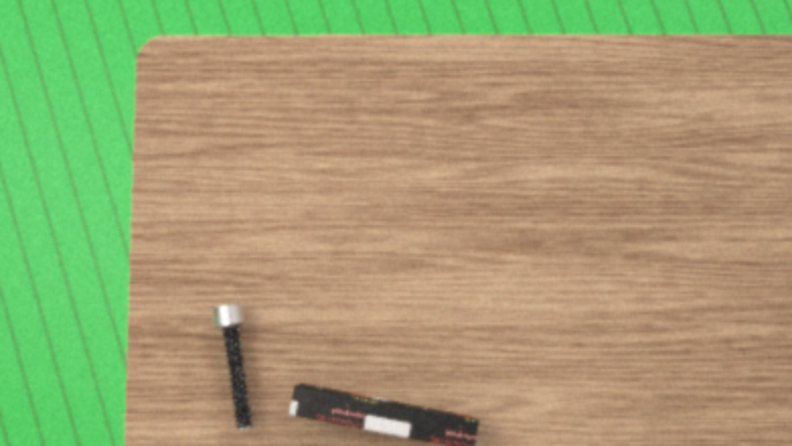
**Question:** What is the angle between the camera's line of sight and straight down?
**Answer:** 8 deg

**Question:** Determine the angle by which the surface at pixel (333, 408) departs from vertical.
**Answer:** 90 deg

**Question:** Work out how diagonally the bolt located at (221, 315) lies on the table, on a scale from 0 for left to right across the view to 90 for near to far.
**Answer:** 81 deg

